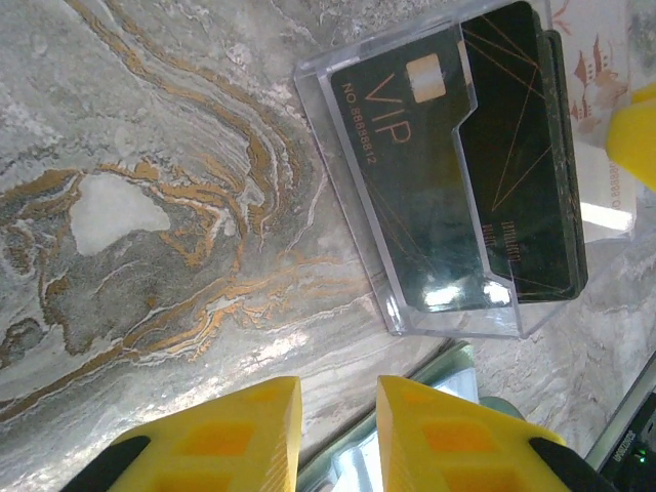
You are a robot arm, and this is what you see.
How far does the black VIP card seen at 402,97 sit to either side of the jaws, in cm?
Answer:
That's 1.8 centimeters to the right.
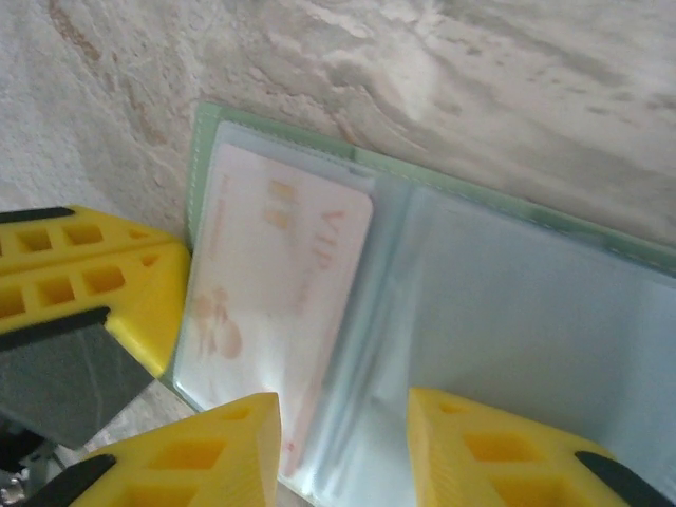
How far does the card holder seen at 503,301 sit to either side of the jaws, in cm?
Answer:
That's 3.4 centimeters to the right.
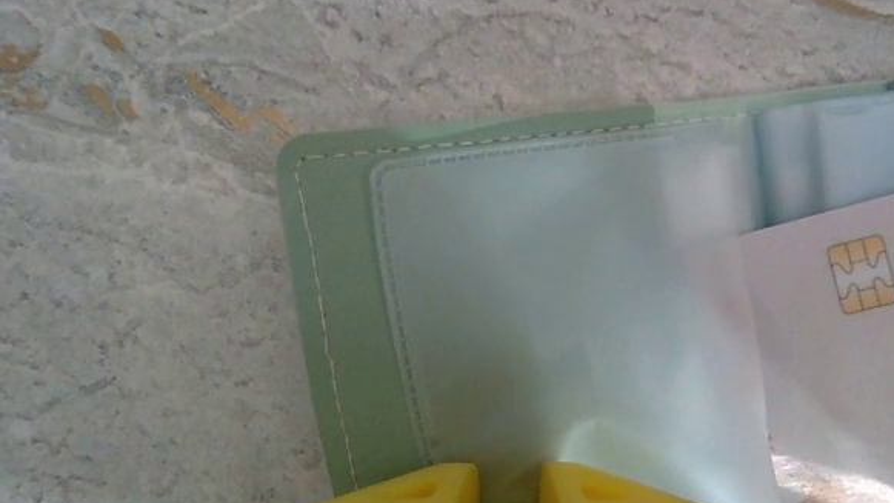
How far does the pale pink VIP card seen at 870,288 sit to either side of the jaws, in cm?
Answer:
That's 5.6 centimeters to the right.
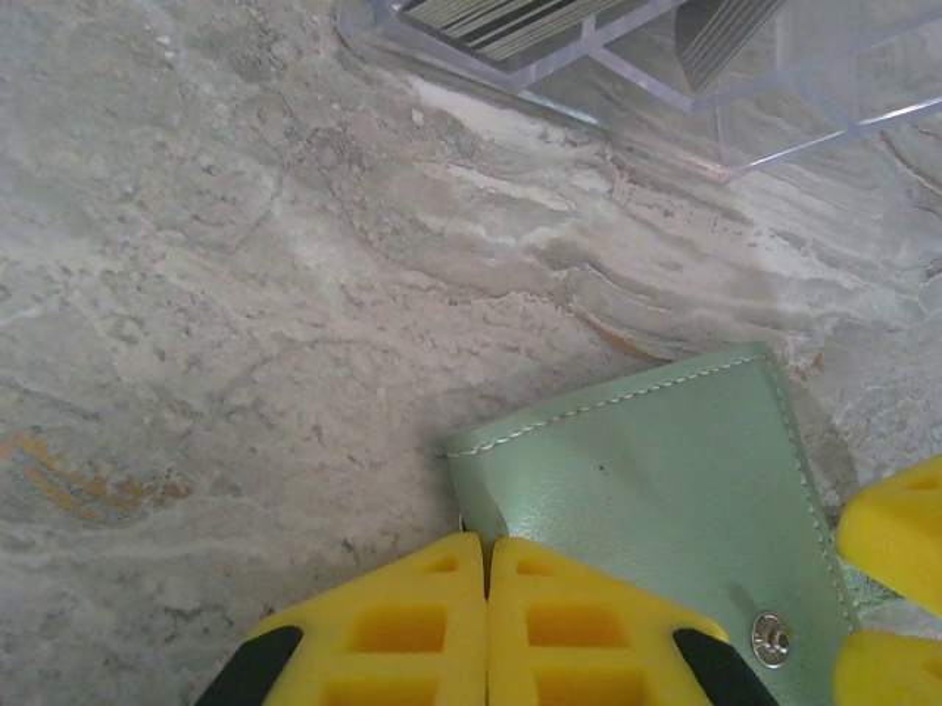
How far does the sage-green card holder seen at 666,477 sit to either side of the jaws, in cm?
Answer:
That's 3.2 centimeters to the right.
